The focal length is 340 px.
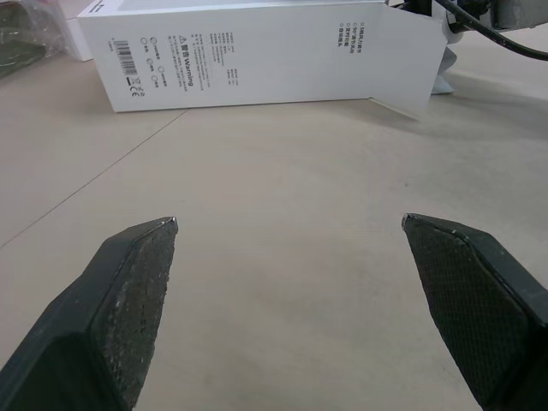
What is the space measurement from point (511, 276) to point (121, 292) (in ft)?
0.244

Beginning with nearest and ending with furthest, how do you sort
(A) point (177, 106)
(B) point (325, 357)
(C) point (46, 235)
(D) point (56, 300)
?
(D) point (56, 300) < (B) point (325, 357) < (C) point (46, 235) < (A) point (177, 106)

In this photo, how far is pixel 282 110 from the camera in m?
0.319

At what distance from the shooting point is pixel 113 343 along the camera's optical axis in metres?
0.060

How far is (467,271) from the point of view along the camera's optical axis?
2.81 inches

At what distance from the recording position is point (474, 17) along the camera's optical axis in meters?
0.261

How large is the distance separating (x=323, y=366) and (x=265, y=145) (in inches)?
7.28

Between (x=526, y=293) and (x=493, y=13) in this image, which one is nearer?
(x=526, y=293)

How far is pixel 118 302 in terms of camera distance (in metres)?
0.062

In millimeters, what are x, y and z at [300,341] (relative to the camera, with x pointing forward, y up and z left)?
(153, -62, -12)

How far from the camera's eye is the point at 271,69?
300 mm

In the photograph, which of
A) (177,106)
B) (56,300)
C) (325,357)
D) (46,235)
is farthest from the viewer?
(177,106)

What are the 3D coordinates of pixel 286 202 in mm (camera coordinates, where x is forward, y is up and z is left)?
(226, 2, -8)

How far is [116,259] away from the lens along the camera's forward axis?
0.066m

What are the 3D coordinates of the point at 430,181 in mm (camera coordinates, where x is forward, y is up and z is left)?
(241, 18, -112)

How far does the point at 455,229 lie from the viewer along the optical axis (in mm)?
78

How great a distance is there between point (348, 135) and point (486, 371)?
24.0cm

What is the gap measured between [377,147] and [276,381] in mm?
199

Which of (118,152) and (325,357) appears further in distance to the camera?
(118,152)

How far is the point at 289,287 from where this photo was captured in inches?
6.87

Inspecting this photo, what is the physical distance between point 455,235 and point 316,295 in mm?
104

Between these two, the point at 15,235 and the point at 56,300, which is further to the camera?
the point at 15,235

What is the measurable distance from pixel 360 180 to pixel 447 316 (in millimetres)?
171
